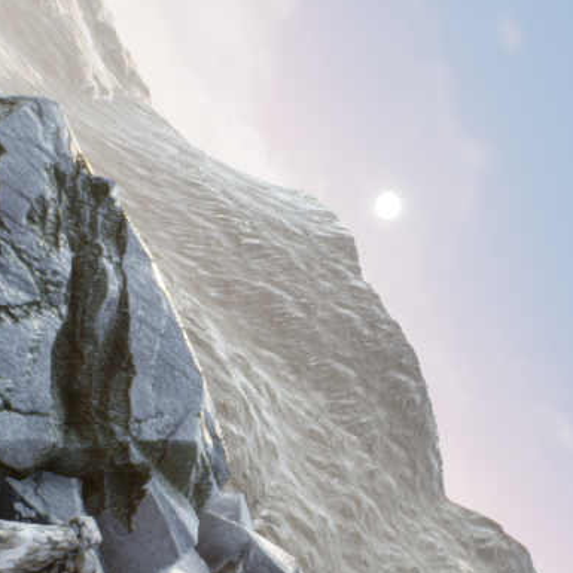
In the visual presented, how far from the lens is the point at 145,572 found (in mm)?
12522

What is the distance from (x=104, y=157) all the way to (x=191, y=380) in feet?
261

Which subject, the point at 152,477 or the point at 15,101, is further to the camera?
the point at 15,101

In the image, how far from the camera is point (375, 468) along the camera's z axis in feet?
243

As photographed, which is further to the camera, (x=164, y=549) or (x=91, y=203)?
(x=91, y=203)

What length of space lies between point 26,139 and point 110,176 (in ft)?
240

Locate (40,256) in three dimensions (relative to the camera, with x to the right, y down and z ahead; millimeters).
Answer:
(-6348, -638, 13623)

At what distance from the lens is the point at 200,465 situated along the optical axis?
16.6 m

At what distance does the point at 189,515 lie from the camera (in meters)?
14.9

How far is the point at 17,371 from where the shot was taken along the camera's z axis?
11.4 m

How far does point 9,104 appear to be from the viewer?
633 inches

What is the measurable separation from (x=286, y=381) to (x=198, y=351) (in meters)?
36.1

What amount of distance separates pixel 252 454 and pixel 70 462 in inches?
1082

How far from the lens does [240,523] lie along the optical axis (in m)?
21.0

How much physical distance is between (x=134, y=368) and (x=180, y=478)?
14.0 ft

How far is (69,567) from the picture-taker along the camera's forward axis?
10251 mm

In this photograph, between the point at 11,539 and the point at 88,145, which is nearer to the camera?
the point at 11,539

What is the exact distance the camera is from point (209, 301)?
76966mm

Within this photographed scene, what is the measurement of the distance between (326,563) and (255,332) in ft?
144

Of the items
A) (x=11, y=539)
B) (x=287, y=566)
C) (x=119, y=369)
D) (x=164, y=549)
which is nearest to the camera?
(x=11, y=539)

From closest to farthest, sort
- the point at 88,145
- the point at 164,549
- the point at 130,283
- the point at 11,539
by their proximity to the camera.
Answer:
1. the point at 11,539
2. the point at 164,549
3. the point at 130,283
4. the point at 88,145

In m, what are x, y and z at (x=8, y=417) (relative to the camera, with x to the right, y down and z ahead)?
(-5.87, 2.88, 10.64)

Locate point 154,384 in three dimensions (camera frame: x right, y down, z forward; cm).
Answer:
(-400, 312, 1494)
